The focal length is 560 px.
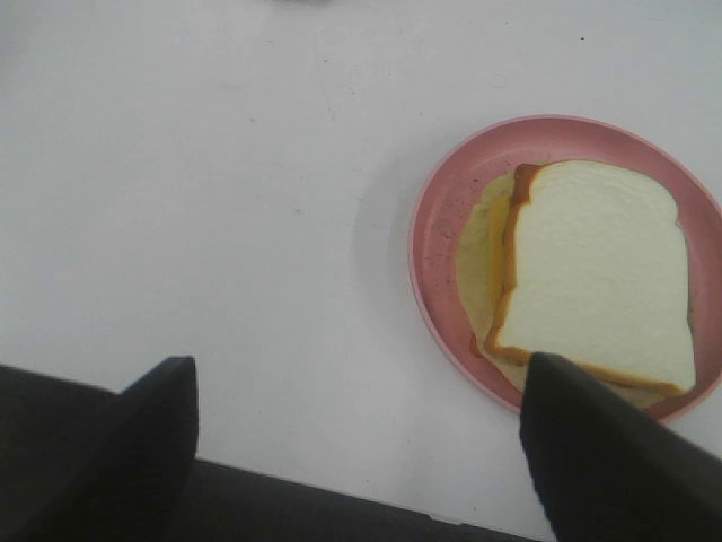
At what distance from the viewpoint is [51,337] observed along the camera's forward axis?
0.345 metres

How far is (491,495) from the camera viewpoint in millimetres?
319

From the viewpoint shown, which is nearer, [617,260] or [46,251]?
[617,260]

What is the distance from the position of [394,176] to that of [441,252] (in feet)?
0.219

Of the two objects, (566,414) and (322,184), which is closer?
(566,414)

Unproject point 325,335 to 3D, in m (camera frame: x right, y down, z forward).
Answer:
(-0.022, 0.053, 0.351)

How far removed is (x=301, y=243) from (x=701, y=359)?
25.6 centimetres

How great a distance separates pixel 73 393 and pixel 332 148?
0.228 meters

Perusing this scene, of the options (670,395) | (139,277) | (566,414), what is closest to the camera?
(566,414)

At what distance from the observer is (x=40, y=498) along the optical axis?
0.068m

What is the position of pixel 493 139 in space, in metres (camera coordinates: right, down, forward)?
(0.091, -0.076, 0.388)

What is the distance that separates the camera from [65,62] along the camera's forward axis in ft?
1.397

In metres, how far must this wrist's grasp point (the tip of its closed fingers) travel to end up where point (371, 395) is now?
0.224

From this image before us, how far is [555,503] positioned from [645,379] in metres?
0.228

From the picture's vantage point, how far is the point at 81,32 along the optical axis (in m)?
0.438

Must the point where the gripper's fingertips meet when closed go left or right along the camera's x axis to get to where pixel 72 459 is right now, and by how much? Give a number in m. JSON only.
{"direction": "left", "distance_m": 0.040}

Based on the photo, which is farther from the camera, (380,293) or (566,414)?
(380,293)

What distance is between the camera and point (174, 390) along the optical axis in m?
0.103

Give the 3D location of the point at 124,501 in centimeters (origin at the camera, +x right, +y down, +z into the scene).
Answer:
(-3.5, 3.8, 8.5)

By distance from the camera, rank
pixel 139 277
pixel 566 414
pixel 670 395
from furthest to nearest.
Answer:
pixel 139 277 > pixel 670 395 > pixel 566 414

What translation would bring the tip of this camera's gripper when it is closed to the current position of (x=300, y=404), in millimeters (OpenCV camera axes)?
(-36, 60, 214)

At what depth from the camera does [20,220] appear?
37.4 cm

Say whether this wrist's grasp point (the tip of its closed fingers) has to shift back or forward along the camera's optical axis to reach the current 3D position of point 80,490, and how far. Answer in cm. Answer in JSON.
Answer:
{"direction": "back", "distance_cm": 4.9}

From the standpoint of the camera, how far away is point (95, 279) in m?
0.360

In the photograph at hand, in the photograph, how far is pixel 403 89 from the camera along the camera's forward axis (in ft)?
1.412

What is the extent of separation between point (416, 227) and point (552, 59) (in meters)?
0.199

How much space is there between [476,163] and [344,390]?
179mm
